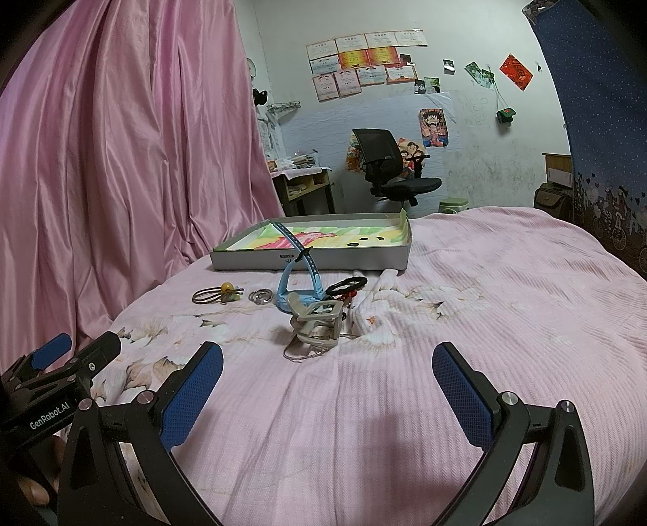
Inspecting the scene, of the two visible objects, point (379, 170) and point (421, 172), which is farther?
point (421, 172)

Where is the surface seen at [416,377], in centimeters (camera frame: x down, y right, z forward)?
(7.0, 6.1, 15.0)

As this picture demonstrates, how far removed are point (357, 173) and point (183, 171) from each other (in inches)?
62.70

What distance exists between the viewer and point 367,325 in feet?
0.75

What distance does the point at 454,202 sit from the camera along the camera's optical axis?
1.83 metres

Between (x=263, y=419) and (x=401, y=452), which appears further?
(x=263, y=419)

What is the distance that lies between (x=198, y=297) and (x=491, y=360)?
346 mm

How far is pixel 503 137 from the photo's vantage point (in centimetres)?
161.3

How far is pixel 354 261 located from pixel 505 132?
242.0 cm

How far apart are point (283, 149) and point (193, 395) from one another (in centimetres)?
241.4

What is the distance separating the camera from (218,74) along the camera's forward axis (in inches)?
38.11

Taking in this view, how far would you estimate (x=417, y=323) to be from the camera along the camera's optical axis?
0.690 feet

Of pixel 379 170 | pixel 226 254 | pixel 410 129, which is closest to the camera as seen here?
pixel 226 254

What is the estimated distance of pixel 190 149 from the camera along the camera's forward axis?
892mm

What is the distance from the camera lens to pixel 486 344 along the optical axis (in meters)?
0.16

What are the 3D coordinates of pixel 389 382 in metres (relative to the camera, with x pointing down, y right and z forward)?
(0.073, 0.042, 0.151)

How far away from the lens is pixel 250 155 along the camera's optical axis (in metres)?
1.11

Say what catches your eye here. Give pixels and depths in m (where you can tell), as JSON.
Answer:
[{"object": "small desk", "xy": [303, 182]}, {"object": "black bead bracelet", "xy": [346, 285]}, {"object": "blue watch", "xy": [297, 283], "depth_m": 0.356}, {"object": "shallow grey box", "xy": [364, 258], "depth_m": 0.349}, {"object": "yellow bead", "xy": [228, 287], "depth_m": 0.311}]
